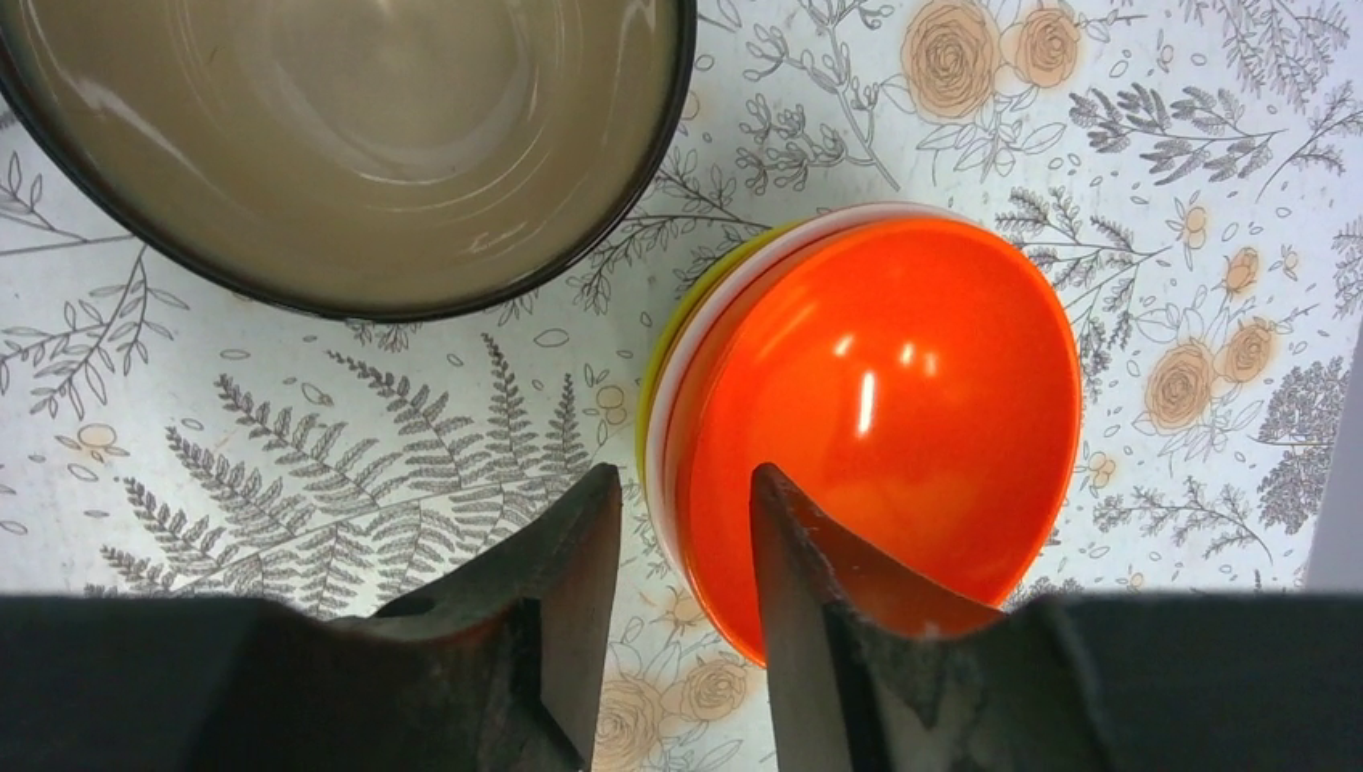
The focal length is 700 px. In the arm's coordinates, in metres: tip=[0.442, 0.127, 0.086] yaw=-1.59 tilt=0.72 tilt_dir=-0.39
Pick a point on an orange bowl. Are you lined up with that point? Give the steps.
Orange bowl: at (900, 418)
Where the gripper would land if lowered vertically: (682, 477)
Offset right in the picture: about 0.076 m
Offset up in the picture: about -0.001 m
Picture right, in the arm's axes = (cos(yaw), sin(yaw)) = (cos(-1.59), sin(-1.59)) = (-0.019, -1.000)
Picture up, in the arm's axes = (-sin(yaw), cos(yaw)) = (1.000, -0.019)
Move = offset right * picture right + offset up * picture up = 0.076 * (-0.019, -1.000) + (-0.001) * (1.000, -0.019) = (-0.002, -0.076) m
Goal = tip + move = (0.442, 0.127) + (-0.002, -0.076) = (0.440, 0.051) m
Length of the move = sqrt((-0.002)^2 + (-0.076)^2) = 0.076 m
Lined up (within 0.02 m)? 0.076 >= 0.02, so no
